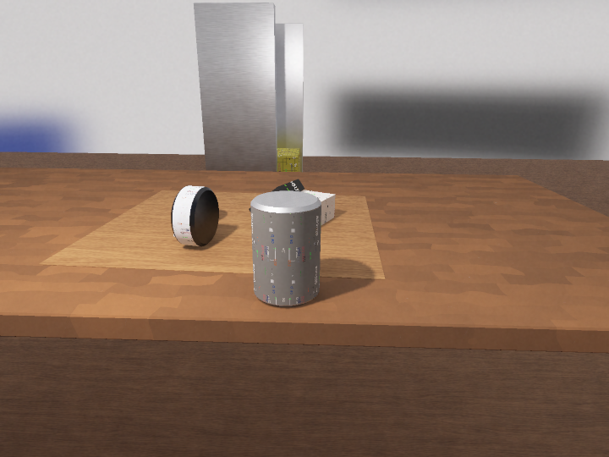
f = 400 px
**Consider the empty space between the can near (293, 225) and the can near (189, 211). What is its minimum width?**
126 mm

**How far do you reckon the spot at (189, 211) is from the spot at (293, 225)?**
201 mm

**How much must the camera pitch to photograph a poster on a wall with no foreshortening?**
20 degrees

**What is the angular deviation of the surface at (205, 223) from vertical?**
0 degrees

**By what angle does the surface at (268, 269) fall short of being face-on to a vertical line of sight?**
90 degrees

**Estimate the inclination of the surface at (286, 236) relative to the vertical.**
0 degrees

